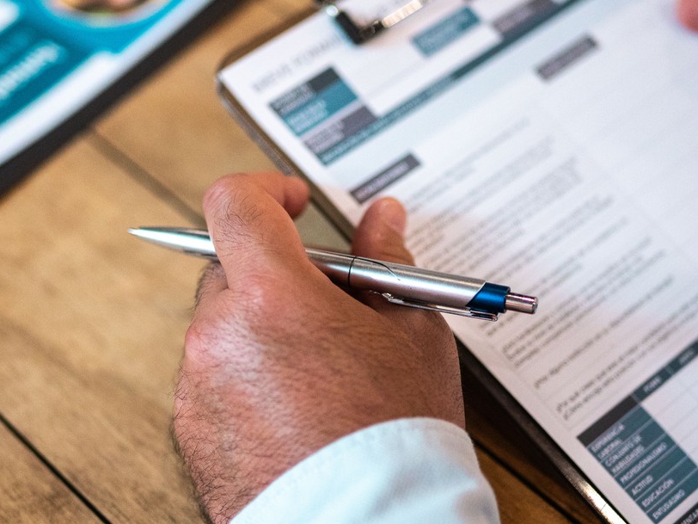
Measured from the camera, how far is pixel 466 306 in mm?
522

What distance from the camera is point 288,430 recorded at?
47cm

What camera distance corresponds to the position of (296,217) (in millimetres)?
590

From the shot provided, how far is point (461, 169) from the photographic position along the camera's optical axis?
61 centimetres

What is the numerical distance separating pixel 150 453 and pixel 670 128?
14.2 inches

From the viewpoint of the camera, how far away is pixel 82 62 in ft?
2.48

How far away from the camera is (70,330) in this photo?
2.02 feet

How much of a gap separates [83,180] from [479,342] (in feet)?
0.95

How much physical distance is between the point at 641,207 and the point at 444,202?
116mm

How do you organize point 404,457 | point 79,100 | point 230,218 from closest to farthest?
1. point 404,457
2. point 230,218
3. point 79,100

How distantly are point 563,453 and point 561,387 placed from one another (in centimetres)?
4

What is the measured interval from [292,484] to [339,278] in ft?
0.41

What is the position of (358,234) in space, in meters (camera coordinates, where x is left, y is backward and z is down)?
(0.00, -0.56, -0.01)

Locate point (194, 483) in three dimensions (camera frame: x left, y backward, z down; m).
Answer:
(0.07, -0.51, 0.11)

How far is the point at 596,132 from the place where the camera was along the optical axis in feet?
2.12

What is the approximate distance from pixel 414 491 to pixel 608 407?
6.2 inches

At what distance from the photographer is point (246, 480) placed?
473mm

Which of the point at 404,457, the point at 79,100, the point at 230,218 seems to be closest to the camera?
the point at 404,457

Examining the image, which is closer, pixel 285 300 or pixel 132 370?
pixel 285 300

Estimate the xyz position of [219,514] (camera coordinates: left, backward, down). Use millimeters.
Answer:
(60, -487, 118)

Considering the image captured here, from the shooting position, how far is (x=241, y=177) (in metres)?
0.56

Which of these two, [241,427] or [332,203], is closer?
[241,427]

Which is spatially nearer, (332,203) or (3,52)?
(332,203)
